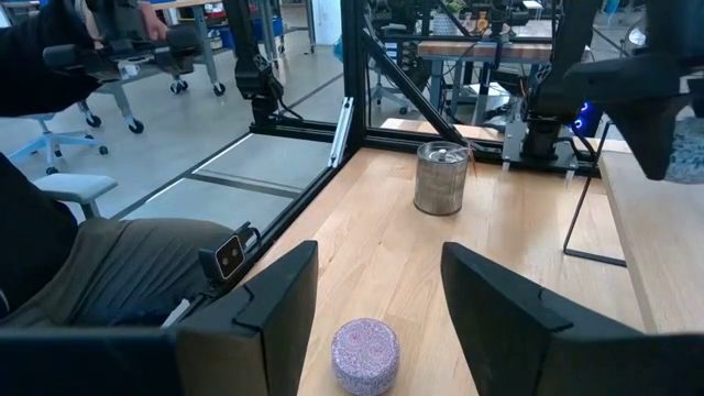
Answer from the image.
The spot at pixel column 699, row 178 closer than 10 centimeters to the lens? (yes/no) No
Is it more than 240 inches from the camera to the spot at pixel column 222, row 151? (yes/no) No
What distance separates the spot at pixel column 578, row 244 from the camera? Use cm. 47.9 centimeters
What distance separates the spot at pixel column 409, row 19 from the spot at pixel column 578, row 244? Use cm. 179.1 centimeters
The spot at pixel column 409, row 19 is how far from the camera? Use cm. 194.5 centimeters
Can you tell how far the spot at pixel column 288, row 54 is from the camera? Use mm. 5256 millimeters
